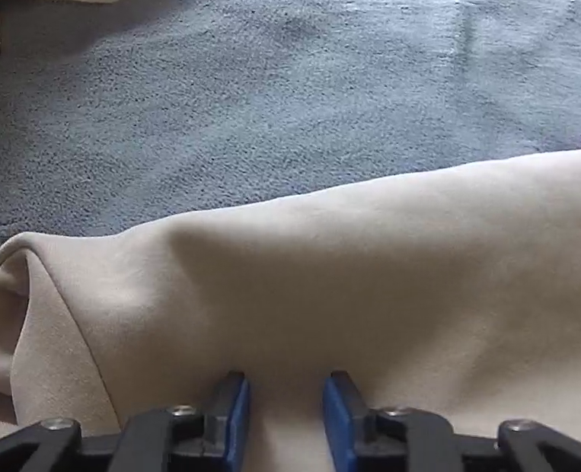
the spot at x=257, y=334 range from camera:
0.14 meters.
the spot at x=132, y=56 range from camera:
0.26 meters.
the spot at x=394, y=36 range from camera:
0.29 meters.
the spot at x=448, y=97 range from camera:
0.26 meters.
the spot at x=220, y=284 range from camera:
0.14 meters.
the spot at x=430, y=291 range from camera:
0.15 meters.
